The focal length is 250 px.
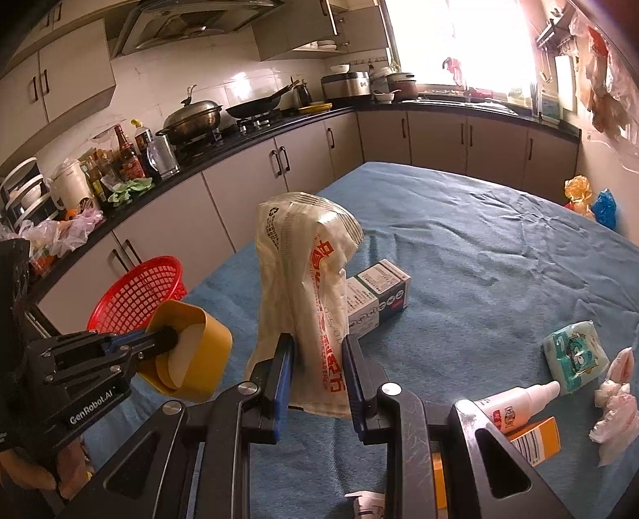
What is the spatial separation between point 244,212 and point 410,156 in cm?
109.5

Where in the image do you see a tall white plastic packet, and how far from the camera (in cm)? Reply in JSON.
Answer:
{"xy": [303, 259], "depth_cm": 11.2}

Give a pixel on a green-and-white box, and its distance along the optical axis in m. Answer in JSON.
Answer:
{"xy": [381, 296], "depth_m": 0.188}

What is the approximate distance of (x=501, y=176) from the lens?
1.105 metres

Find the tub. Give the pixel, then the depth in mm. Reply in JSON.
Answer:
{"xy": [210, 349], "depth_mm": 134}

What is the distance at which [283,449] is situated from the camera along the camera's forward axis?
13.5 cm

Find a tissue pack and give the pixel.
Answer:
(576,357)

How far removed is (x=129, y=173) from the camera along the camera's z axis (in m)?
0.726

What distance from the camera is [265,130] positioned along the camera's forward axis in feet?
3.375

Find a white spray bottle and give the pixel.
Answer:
(519,402)

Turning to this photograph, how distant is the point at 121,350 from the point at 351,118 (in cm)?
169.1

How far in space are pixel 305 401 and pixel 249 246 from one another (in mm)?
266

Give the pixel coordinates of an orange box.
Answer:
(539, 440)

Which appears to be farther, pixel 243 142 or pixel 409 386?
pixel 243 142

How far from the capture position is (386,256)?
0.275 m

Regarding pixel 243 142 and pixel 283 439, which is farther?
pixel 243 142

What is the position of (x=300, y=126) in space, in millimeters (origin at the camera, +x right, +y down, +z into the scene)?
(-94, -677, 1139)

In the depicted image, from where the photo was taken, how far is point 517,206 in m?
0.316

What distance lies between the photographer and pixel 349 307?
18.4 centimetres

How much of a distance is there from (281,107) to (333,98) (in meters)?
0.373

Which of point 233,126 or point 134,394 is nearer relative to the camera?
point 134,394

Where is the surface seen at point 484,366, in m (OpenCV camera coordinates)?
(0.131, 0.082, 0.152)

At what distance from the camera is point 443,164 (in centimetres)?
132.2
